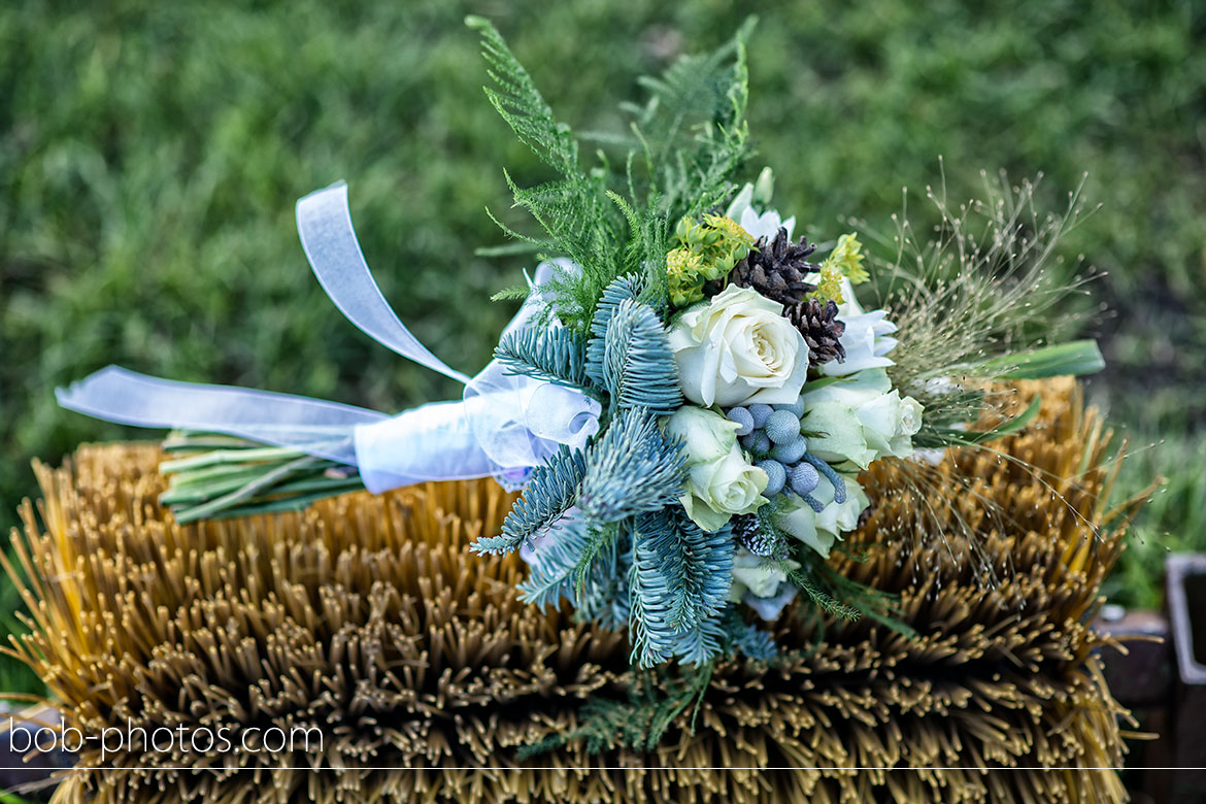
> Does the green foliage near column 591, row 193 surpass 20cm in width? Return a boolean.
false
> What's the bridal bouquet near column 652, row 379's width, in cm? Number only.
23.8
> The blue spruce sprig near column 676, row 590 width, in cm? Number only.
3.8
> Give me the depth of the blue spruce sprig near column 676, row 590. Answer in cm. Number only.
49.2
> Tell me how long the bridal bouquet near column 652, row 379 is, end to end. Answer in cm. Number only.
41.6
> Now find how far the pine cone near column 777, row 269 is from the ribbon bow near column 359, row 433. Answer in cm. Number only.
24.0
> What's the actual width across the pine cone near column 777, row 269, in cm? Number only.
3.0
